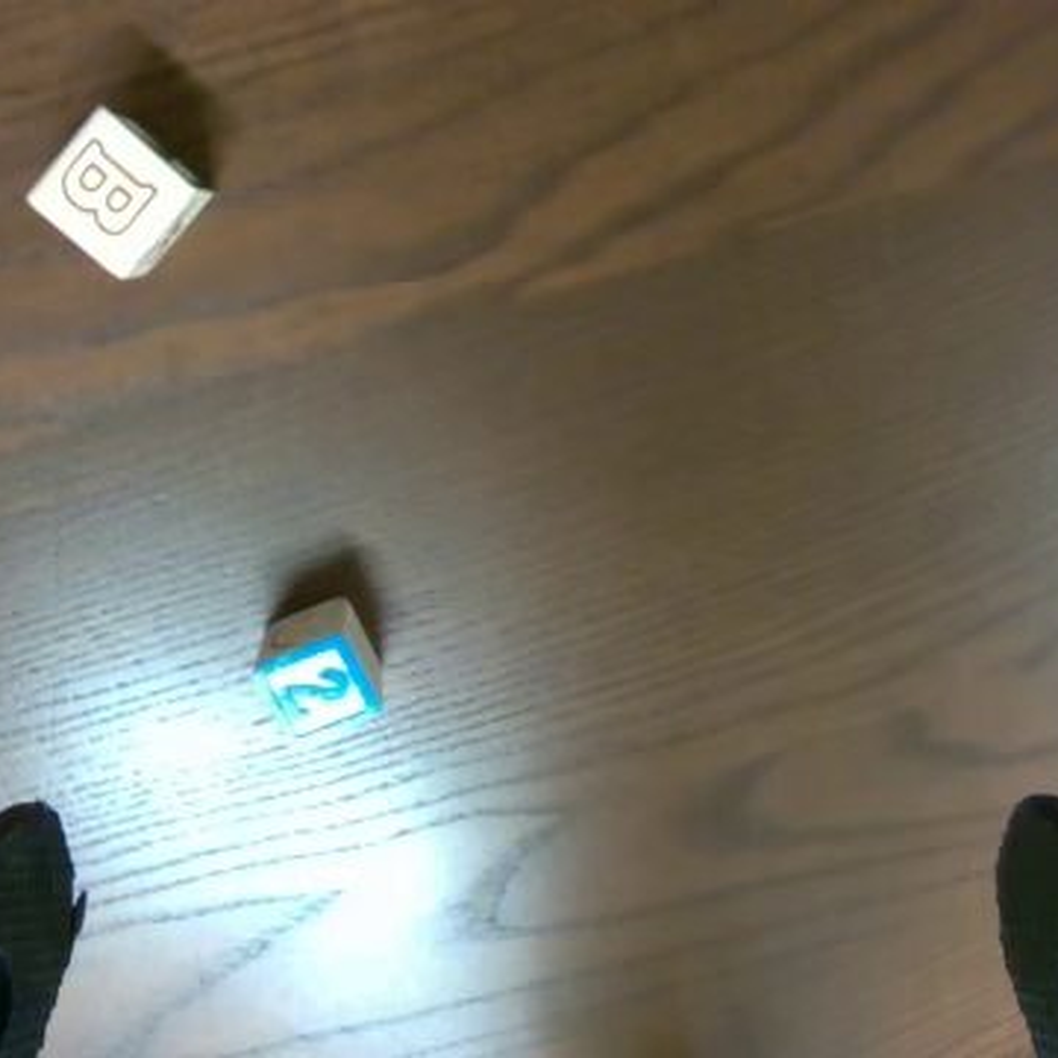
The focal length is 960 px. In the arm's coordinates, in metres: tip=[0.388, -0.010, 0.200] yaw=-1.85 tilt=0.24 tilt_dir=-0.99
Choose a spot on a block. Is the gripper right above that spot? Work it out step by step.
Block: at (113, 192)
Where the gripper would land: (418, 470)
Offset right in the image ≈ -0.075 m
Offset up in the image ≈ 0.078 m
Image right, in the arm's axes = (cos(yaw), sin(yaw)) = (cos(-1.85), sin(-1.85)) = (-0.276, -0.961)
Image up, in the arm's axes = (-sin(yaw), cos(yaw)) = (0.961, -0.276)
Move = offset right × image right + offset up × image up = -0.075 × (-0.276, -0.961) + 0.078 × (0.961, -0.276) = (0.096, 0.051) m
New position = tip + move = (0.388, -0.010) + (0.096, 0.051) = (0.484, 0.041) m
Length of the move = √(0.096² + 0.051²) = 0.109 m
Lined up (within 0.02 m)? 0.109 ≥ 0.02, so no
